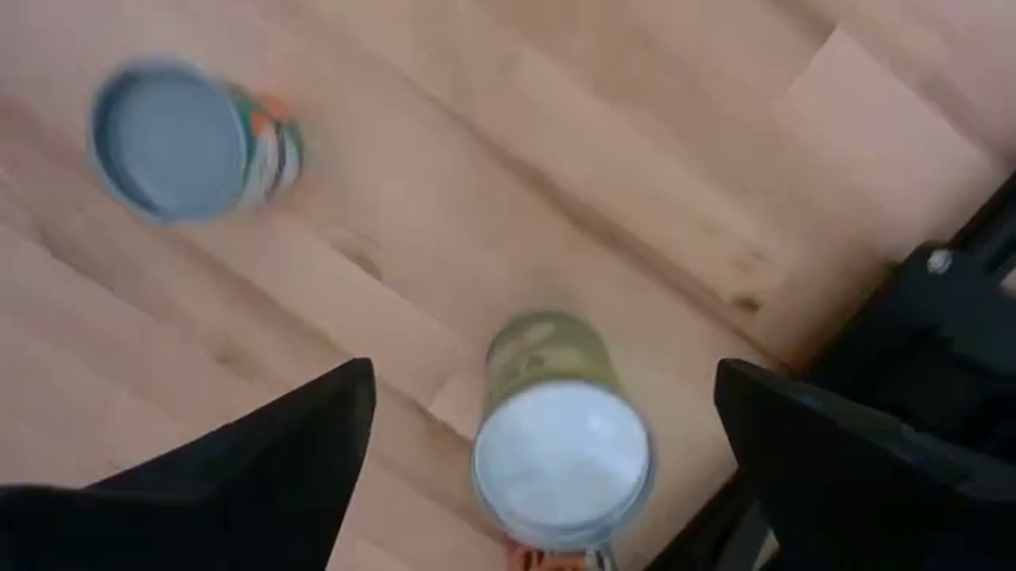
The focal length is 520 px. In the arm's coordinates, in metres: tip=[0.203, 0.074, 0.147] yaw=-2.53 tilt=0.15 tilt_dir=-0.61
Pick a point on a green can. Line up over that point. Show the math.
Green can: pixel (562, 452)
Spot straight below the gripper: (541, 259)
Offset right in the picture ≈ 0.007 m
Offset up in the picture ≈ -0.054 m
Picture right, in the arm's axes = (cos(yaw), sin(yaw)) = (cos(-2.53), sin(-2.53)) = (-0.819, -0.574)
Picture up, in the arm's axes = (-sin(yaw), cos(yaw)) = (0.574, -0.819)
Move = offset right · picture right + offset up · picture up = 0.007 · (-0.819, -0.574) + (-0.054) · (0.574, -0.819) = (-0.037, 0.040) m
Target = tip + move = (0.203, 0.074) + (-0.037, 0.040) = (0.166, 0.114) m
Length of the move = √((-0.037)² + 0.040²) = 0.054 m
Lined up to begin with (within 0.02 m)? 0.054 ≥ 0.02, so no
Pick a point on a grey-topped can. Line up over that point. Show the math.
Grey-topped can: pixel (196, 148)
Spot straight below the gripper: (541, 259)
Offset right in the picture ≈ -0.140 m
Offset up in the picture ≈ 0.053 m
Picture right, in the arm's axes = (cos(yaw), sin(yaw)) = (cos(-2.53), sin(-2.53)) = (-0.819, -0.574)
Picture up, in the arm's axes = (-sin(yaw), cos(yaw)) = (0.574, -0.819)
Move = offset right · picture right + offset up · picture up = -0.140 · (-0.819, -0.574) + 0.053 · (0.574, -0.819) = (0.145, 0.037) m
Target = tip + move = (0.203, 0.074) + (0.145, 0.037) = (0.348, 0.111) m
Length of the move = √(0.145² + 0.037²) = 0.150 m
Lined up to begin with (within 0.02 m)? 0.150 ≥ 0.02, so no
